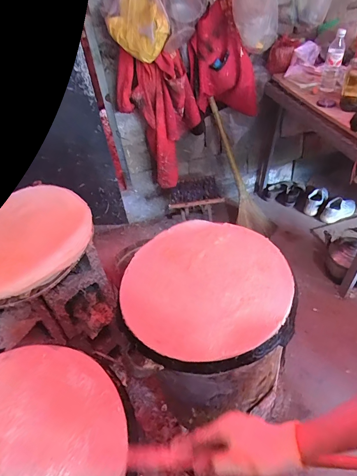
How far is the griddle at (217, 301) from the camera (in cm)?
72.9
